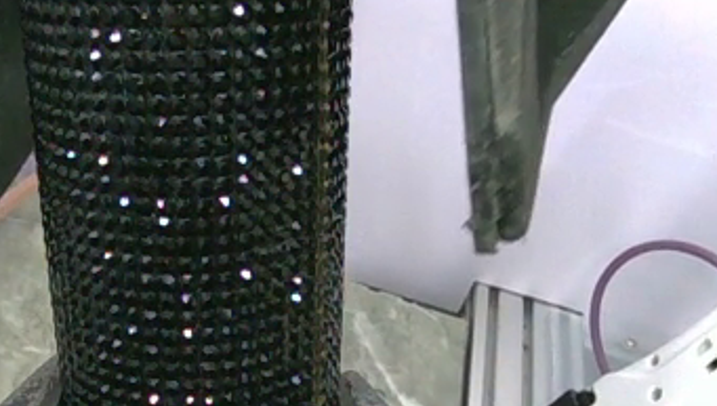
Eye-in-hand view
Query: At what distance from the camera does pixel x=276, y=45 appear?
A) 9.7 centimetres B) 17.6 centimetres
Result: A) 9.7 centimetres
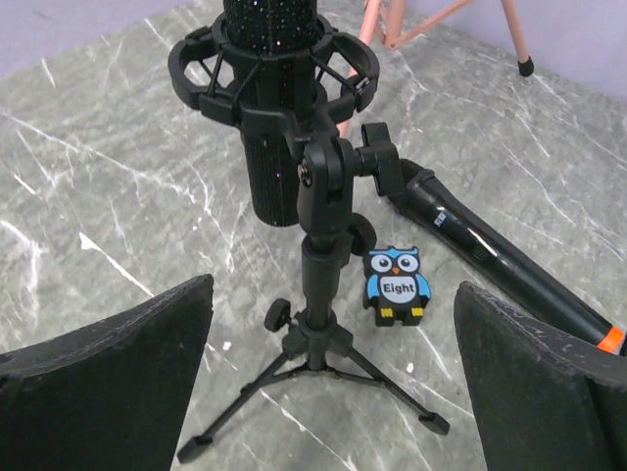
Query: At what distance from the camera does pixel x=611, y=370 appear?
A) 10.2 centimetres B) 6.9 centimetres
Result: B) 6.9 centimetres
